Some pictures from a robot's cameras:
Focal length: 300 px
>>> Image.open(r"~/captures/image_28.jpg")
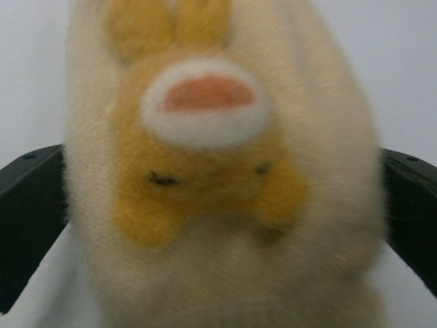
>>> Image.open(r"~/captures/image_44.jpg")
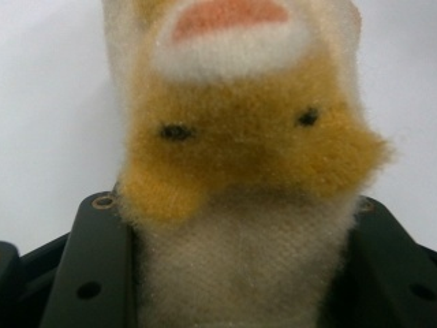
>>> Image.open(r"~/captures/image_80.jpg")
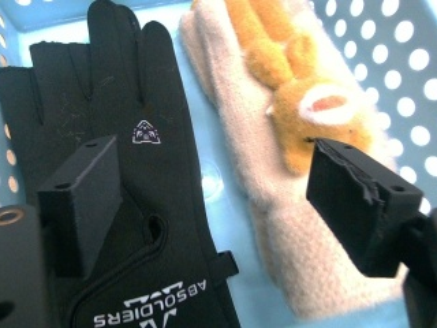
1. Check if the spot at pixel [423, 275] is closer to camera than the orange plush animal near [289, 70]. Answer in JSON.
{"estimate": true}
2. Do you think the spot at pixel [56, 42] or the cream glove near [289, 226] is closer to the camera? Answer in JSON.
{"estimate": "cream glove near [289, 226]"}
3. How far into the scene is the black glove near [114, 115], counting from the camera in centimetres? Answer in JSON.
{"estimate_cm": 14.4}
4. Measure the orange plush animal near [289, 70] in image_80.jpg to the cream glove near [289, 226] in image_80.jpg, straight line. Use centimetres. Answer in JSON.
{"estimate_cm": 7.5}
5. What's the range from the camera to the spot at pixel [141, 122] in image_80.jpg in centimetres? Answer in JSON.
{"estimate_cm": 14.8}
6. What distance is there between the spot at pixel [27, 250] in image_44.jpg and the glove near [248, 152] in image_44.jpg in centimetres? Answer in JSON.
{"estimate_cm": 15.0}
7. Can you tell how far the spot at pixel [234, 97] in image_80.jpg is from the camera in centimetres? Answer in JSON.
{"estimate_cm": 15.4}
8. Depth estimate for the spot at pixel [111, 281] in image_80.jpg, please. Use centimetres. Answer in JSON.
{"estimate_cm": 11.9}
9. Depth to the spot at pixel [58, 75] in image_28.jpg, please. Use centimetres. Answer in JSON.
{"estimate_cm": 11.9}
